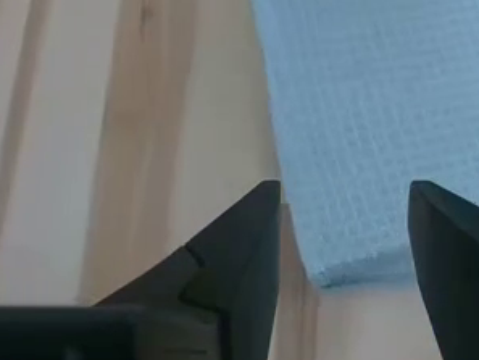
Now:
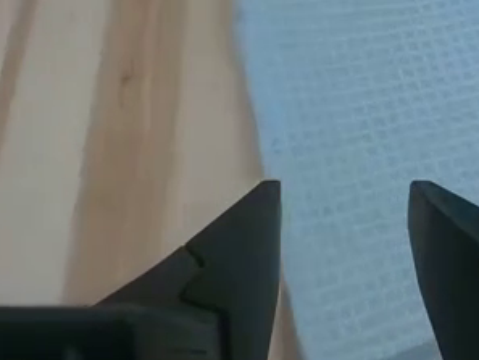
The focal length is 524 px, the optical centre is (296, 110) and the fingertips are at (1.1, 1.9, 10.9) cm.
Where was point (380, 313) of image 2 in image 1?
[366, 223]
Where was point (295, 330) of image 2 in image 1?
[294, 234]
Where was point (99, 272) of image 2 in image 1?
[121, 189]
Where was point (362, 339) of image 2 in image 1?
[349, 242]
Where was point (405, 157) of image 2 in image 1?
[394, 92]
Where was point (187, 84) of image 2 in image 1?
[202, 22]
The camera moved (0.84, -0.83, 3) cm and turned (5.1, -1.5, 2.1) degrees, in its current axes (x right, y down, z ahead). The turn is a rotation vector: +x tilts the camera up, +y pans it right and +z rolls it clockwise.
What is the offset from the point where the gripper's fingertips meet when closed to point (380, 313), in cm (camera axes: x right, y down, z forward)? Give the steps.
In image 1: (366, 223)
Lens distortion: small
Without the rotation = (366, 223) rotated by (-5.1, 1.5, -2.1) degrees = (387, 270)
Parallax in y = 270 − 313 = -43 px
Pixels from centre = 270 − 110 = 160 px
Depth = (focal length × move down − pixels from centre × move ahead) / parallax = (524 × (-0.83) − 160 × 3) / (-43) = (-434.92 − 480) / (-43) = -914.92 / (-43) = 21.3 cm
Right of the camera = (x − centre x) × depth / focal length = (380 − 296) × 21.3 / 524 = 3.4 cm
Down from the camera = (y − centre y) × depth / focal length = (313 − 110) × 21.3 / 524 = 8.3 cm
From the fingertips = (right, down, depth) − fingertips = (3.4, 8.3, 21.3) − (1.1, 1.9, 10.9) = (2.3, 6.4, 10.4) cm
Would closing now pinch that exact spot? no
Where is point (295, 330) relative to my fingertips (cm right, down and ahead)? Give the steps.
In image 1: (294, 234)
Lens distortion: small
Without the rotation = (294, 234) rotated by (-5.1, 1.5, -2.1) degrees = (313, 284)
Parallax in y = 284 − 330 = -46 px
Pixels from centre = 284 − 110 = 174 px
Depth = (focal length × move down − pixels from centre × move ahead) / parallax = (524 × (-0.83) − 174 × 3) / (-46) = (-434.92 − 522) / (-46) = -956.92 / (-46) = 20.8 cm
Right of the camera = (x − centre x) × depth / focal length = (295 − 296) × 20.8 / 524 = 0.0 cm
Down from the camera = (y − centre y) × depth / focal length = (330 − 110) × 20.8 / 524 = 8.7 cm
From the fingertips = (right, down, depth) − fingertips = (0.0, 8.7, 20.8) − (1.1, 1.9, 10.9) = (-1.1, 6.8, 9.9) cm
Would closing now pinch that exact spot? no
